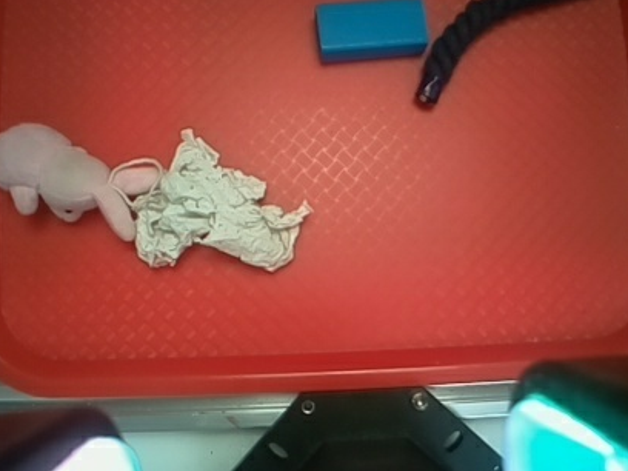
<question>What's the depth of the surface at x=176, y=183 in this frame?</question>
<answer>25.2 centimeters or so.</answer>
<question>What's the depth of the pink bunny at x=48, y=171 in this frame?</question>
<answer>25.1 centimeters or so.</answer>
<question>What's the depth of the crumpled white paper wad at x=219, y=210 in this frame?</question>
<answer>25.6 centimeters or so.</answer>
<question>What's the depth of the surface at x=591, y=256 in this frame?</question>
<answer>28.3 centimeters or so.</answer>
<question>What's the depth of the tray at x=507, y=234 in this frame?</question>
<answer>28.5 centimeters or so.</answer>
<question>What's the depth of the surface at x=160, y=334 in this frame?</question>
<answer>27.7 centimeters or so.</answer>
